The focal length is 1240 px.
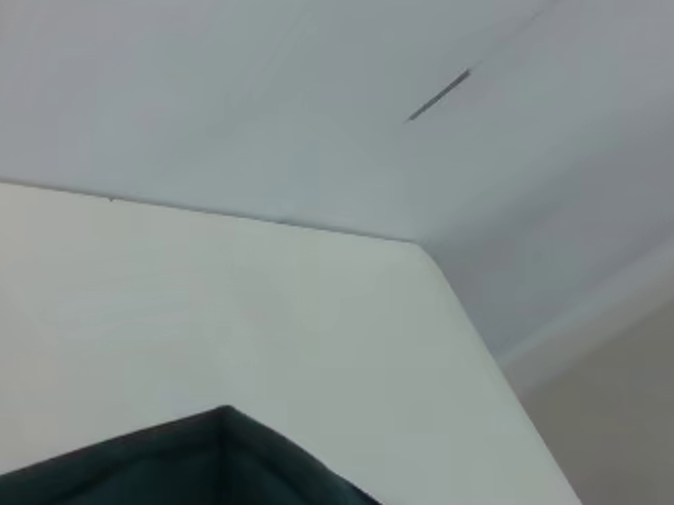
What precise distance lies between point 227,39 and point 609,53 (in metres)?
0.320

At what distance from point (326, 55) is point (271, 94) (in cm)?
3.3

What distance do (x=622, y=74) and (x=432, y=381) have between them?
9.27 inches

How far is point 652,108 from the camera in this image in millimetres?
918

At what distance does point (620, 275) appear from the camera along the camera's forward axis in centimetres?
134.9

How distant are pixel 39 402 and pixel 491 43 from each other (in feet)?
1.077

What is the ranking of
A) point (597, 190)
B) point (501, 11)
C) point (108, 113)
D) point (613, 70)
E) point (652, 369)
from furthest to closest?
point (652, 369)
point (597, 190)
point (613, 70)
point (501, 11)
point (108, 113)

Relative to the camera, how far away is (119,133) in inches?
22.57

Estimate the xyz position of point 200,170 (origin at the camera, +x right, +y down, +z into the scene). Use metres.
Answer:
(-0.071, -0.043, 0.648)

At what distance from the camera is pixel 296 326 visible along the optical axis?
2.315ft

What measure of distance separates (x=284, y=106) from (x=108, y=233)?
109 mm

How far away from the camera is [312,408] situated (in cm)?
66.6

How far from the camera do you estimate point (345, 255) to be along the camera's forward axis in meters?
0.818

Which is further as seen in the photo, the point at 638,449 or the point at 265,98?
the point at 638,449

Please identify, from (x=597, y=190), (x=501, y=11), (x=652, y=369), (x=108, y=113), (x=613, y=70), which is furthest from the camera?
(x=652, y=369)

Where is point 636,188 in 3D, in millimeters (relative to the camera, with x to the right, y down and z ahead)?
(257, -54, 1084)

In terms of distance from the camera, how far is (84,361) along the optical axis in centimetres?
53.3

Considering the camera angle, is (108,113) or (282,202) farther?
(282,202)

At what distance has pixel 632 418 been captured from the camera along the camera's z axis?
1630mm

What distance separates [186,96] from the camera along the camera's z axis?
0.576m

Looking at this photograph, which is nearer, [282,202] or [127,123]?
[127,123]

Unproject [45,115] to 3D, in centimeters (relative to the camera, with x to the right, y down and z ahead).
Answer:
(-12.4, -5.8, 53.1)

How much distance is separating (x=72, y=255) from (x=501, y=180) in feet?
1.327
